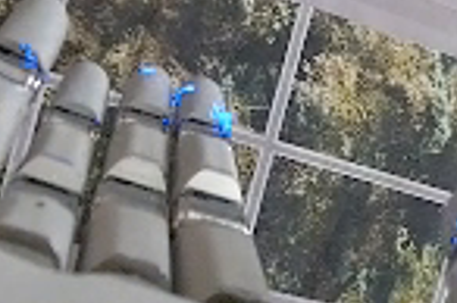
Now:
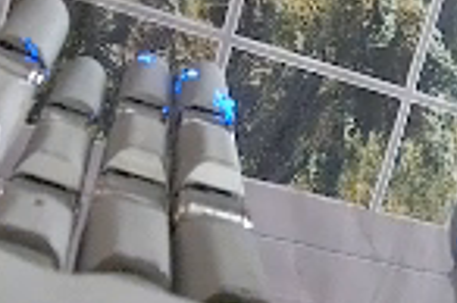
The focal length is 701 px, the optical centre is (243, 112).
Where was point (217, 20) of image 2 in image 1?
[258, 125]
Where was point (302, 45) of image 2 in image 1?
[349, 151]
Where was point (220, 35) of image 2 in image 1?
[261, 142]
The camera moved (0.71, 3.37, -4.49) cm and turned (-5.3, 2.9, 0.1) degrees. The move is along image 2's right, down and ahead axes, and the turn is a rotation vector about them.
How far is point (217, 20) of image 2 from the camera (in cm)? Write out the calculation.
Same point in image 1: (258, 125)
Lens distortion: small, but non-square pixels can throw off triangulation
Depth by eye ≈ 64.2 cm
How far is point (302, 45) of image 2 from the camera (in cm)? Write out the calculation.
Same point in image 1: (349, 151)
Lens distortion: small, but non-square pixels can throw off triangulation
Depth by eye ≈ 66.7 cm
